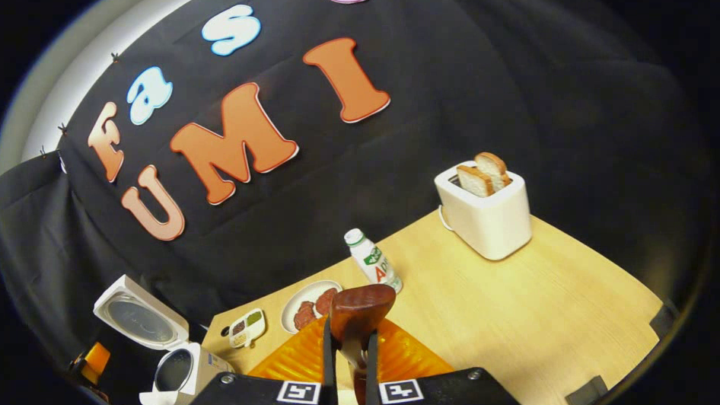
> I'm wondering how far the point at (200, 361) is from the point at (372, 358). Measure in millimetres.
491 mm
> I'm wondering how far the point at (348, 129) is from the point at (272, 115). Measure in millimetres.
215 mm
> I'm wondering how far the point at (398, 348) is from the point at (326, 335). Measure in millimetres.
38 mm
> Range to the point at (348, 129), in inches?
24.9 in, roughly.
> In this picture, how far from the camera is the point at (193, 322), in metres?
Roughly 0.917 m.
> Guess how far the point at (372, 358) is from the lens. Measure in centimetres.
I'd estimate 8.7 cm.
